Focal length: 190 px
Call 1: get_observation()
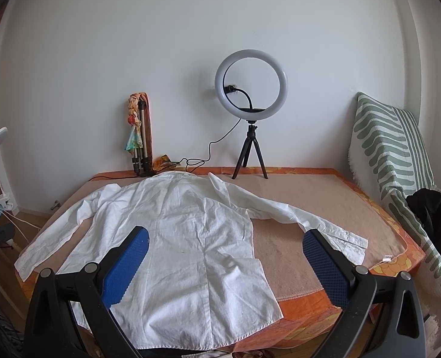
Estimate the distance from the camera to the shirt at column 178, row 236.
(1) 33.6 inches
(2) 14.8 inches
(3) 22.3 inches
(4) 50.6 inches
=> 2
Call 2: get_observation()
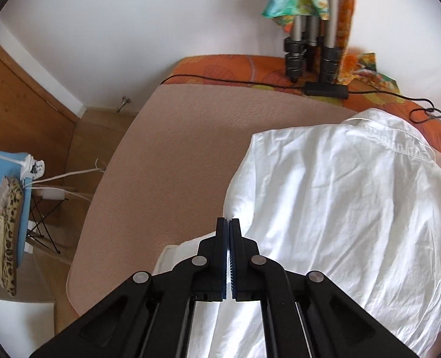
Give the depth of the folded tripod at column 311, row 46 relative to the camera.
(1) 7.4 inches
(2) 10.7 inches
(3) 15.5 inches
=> 1
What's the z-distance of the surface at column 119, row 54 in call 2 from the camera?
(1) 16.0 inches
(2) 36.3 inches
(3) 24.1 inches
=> 1
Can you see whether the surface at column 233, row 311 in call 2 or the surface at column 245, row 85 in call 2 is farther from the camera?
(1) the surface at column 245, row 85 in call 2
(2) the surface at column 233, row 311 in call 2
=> 1
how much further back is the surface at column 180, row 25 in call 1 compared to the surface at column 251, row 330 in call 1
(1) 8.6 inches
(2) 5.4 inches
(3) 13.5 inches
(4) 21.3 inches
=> 3
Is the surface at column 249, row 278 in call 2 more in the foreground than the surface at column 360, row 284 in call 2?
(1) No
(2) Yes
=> 2
